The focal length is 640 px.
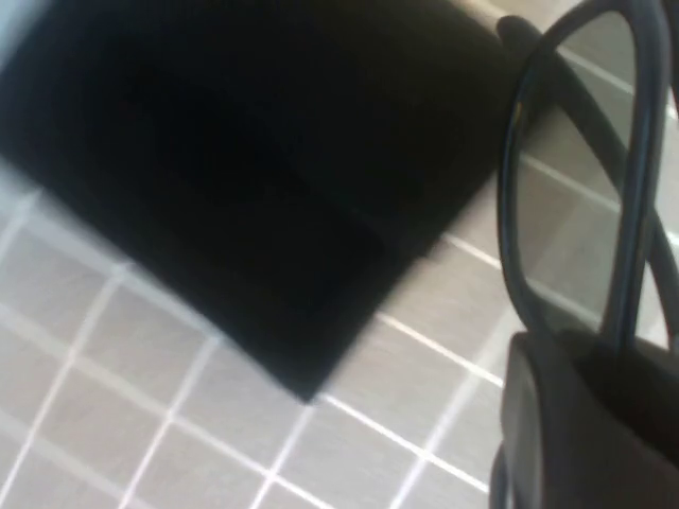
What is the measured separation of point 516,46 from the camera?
239 millimetres

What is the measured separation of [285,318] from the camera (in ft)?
0.826

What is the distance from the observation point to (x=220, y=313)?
25.5 centimetres

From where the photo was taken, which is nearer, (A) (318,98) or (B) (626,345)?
(B) (626,345)

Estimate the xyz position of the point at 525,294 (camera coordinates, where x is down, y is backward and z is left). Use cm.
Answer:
(1.2, -24.4, -7.4)

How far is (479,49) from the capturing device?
24.0 cm

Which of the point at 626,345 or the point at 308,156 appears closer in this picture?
the point at 626,345

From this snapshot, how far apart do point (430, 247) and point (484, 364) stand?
50 millimetres

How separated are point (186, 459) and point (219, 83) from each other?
15.1 cm

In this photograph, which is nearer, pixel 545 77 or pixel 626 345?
pixel 626 345

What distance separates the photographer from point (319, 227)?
0.812 feet

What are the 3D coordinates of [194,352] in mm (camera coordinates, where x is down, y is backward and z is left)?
(37, -258, 55)

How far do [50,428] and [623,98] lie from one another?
0.854ft

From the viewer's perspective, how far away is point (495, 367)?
0.809 ft

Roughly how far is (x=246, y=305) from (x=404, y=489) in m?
0.095

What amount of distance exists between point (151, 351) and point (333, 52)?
13.9 cm

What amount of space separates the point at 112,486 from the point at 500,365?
165mm

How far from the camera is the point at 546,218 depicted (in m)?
0.242

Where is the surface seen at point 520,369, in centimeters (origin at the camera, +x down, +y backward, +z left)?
(1.8, -10.5, -3.1)

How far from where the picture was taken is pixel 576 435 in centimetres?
8.0

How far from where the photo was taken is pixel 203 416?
0.259m
